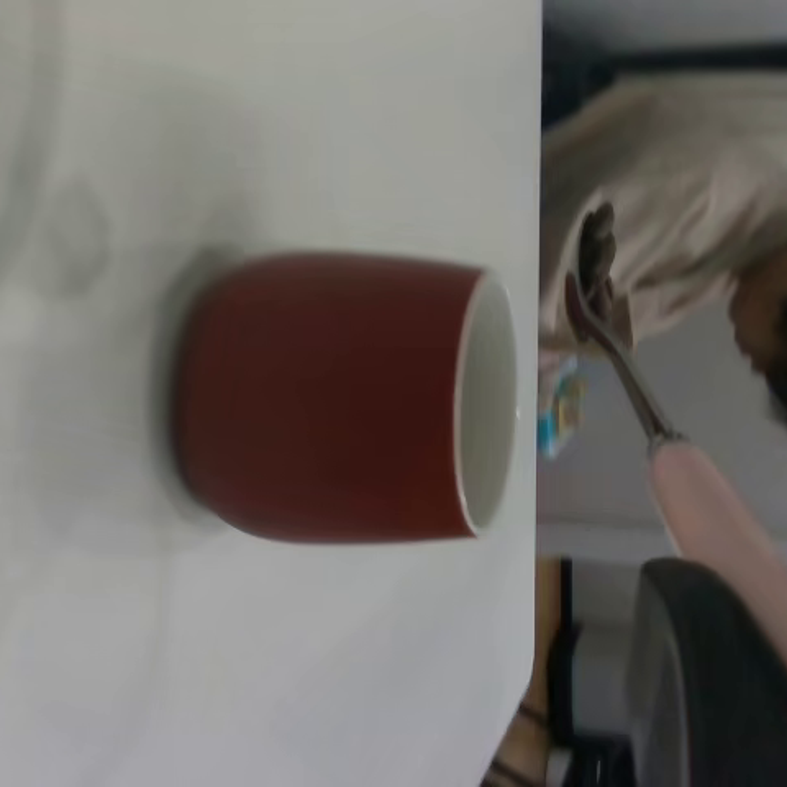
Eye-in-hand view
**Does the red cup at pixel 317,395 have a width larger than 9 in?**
No

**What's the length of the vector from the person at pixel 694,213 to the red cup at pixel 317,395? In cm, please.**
104.2 cm

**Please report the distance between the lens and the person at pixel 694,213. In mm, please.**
1205 mm

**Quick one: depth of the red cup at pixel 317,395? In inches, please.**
10.8 in

